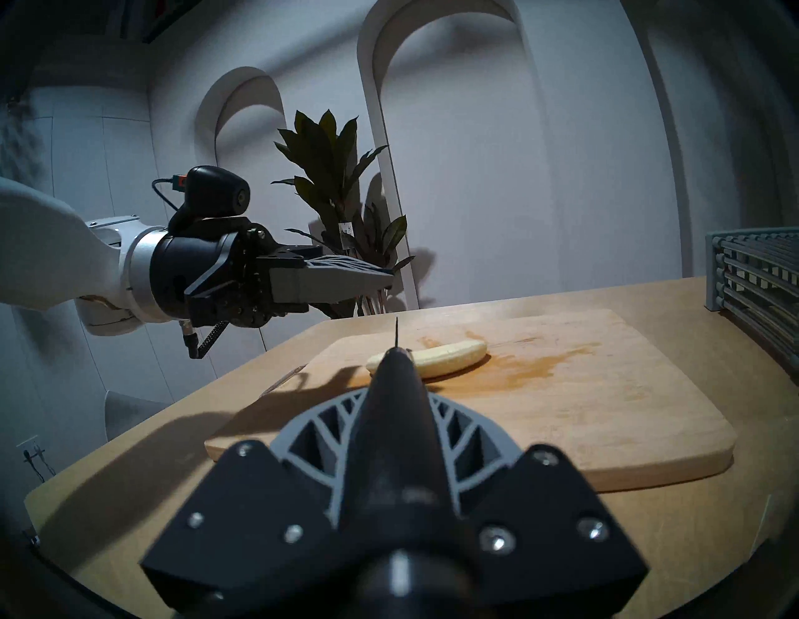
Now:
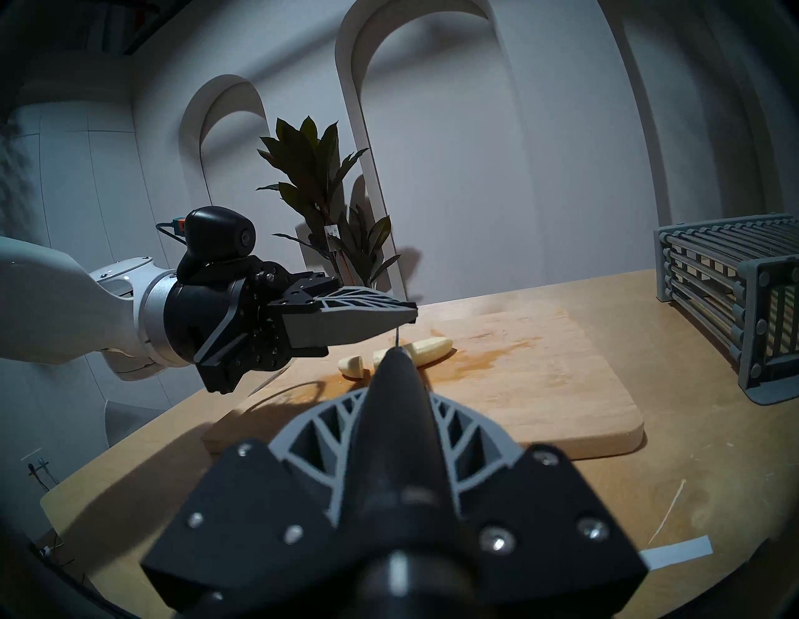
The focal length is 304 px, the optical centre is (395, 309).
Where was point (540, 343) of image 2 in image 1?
[601, 350]
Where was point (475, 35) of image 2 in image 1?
[499, 37]
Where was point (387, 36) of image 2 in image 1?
[409, 35]
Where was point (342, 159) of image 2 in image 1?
[360, 156]
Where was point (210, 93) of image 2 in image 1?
[228, 85]
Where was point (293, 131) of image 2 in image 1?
[312, 124]
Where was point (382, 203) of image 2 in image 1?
[398, 203]
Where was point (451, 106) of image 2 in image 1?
[473, 107]
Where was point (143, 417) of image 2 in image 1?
[144, 410]
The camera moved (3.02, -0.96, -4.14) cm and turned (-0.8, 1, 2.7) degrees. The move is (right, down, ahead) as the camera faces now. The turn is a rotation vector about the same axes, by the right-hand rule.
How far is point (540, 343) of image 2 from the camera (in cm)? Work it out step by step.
In image 1: (601, 350)
Lens distortion: too large to triangulate
Estimated depth ≈ 28.5 cm
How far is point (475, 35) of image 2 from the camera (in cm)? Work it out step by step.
In image 1: (499, 37)
Lens distortion: too large to triangulate
Estimated depth ≈ 130.3 cm
